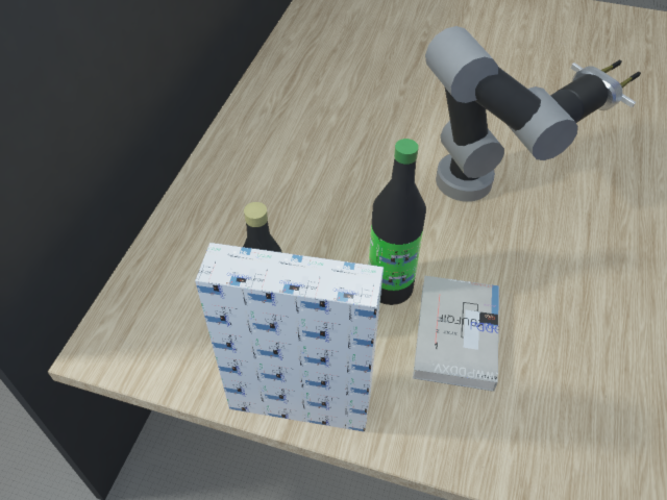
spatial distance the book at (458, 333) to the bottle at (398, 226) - 20 centimetres
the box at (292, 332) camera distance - 74 centimetres
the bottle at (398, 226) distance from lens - 90 centimetres
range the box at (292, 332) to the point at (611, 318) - 56 centimetres
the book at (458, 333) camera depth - 98 centimetres
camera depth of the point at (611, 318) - 103 centimetres
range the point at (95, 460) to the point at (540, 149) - 107 centimetres
